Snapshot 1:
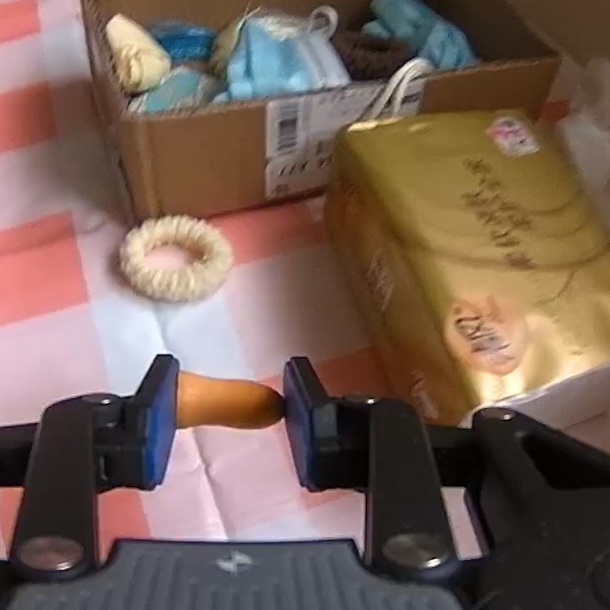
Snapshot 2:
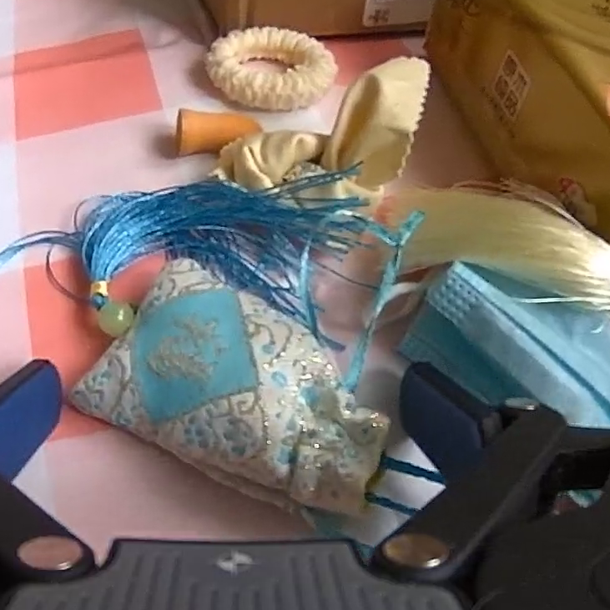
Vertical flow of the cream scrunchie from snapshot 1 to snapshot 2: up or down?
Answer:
up
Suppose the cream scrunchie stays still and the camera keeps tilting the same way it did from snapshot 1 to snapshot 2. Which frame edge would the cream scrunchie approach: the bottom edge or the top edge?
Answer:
the top edge
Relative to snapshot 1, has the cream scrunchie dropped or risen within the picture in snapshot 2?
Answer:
risen
